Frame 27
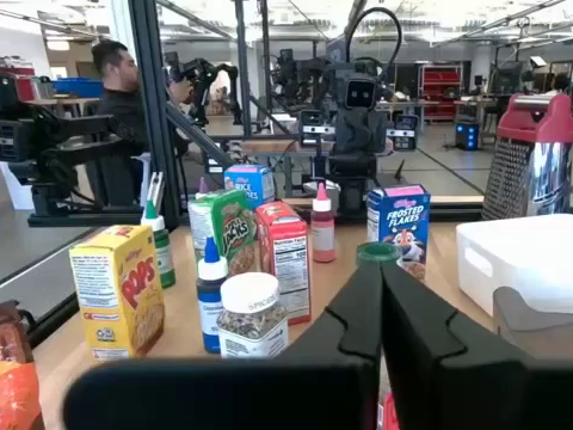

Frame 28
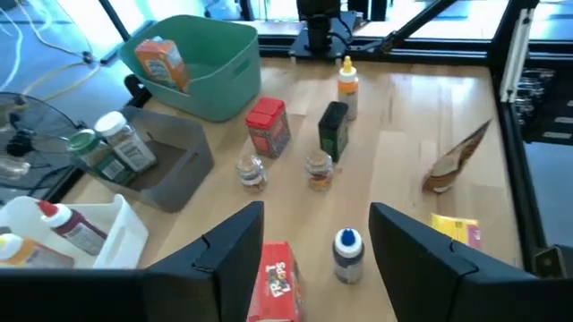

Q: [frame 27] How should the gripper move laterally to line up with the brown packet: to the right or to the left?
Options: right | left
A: left
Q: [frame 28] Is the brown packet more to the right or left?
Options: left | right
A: right
